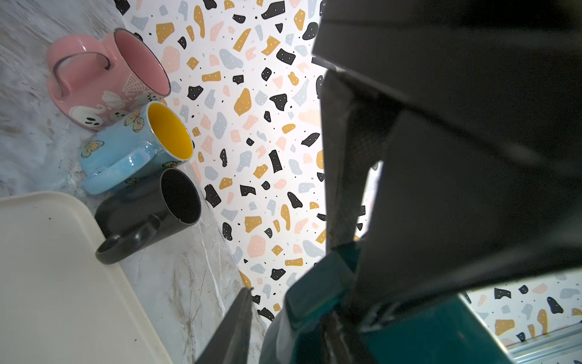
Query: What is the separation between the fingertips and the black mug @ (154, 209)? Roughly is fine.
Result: 9 inches
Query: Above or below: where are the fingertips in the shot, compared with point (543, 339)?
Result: above
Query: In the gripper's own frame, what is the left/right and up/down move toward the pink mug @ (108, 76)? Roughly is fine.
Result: 8 inches left, 3 inches up
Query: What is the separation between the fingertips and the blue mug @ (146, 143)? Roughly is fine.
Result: 10 inches
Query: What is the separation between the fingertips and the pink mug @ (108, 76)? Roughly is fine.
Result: 12 inches
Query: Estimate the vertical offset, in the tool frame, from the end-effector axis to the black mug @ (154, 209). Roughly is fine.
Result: 2 inches down
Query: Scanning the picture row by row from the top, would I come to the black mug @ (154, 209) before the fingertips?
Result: yes
